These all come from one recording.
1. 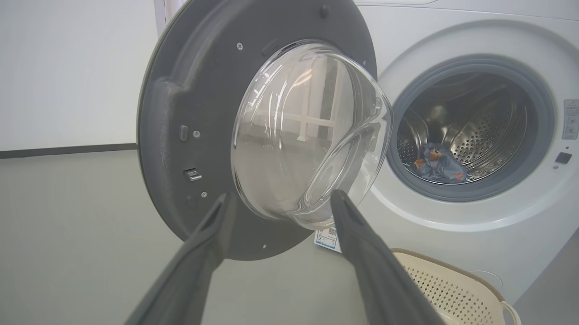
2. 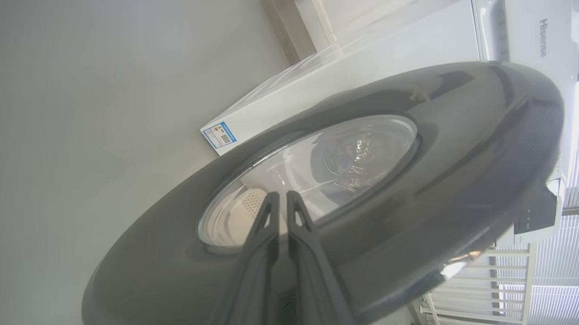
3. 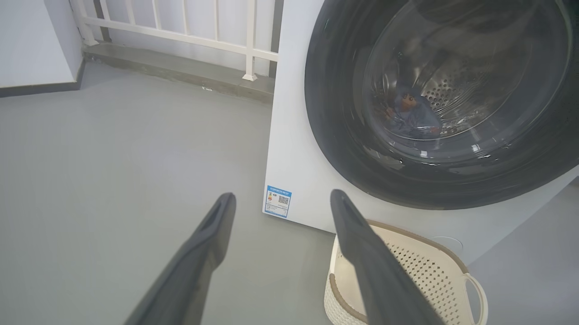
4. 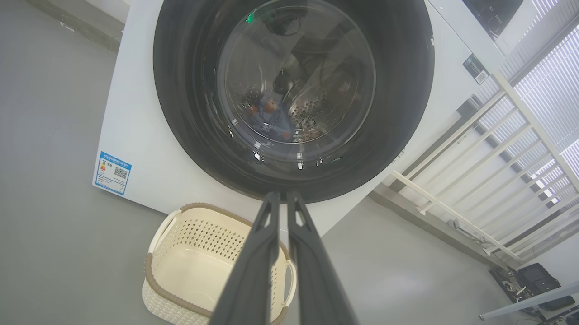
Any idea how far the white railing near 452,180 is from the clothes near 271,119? ~65.4 in
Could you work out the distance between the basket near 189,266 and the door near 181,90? ~16.4 in
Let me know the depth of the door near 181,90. ~14.8 in
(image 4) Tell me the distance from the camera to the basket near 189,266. ~21.5 in
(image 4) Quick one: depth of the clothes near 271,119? ~18.7 in
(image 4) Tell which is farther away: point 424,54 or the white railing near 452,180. The white railing near 452,180
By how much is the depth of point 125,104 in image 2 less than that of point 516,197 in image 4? 39.5 in
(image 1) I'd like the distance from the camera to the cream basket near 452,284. ~22.8 in
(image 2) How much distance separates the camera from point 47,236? ~15.9 in
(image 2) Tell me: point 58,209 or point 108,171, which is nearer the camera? Point 58,209
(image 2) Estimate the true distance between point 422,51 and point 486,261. ~75.3 in
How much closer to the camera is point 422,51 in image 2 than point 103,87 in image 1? 34.4 in
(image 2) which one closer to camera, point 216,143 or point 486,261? Point 216,143
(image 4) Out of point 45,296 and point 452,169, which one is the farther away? Point 452,169
